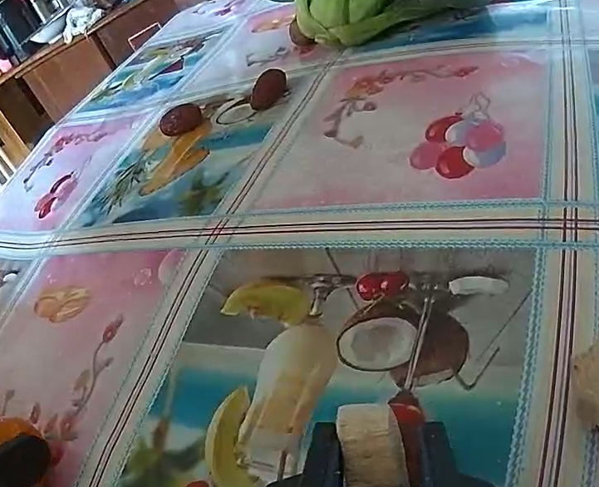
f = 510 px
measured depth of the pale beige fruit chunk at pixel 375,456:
4.3 in
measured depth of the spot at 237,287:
7.6 in
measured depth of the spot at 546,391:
4.6 in
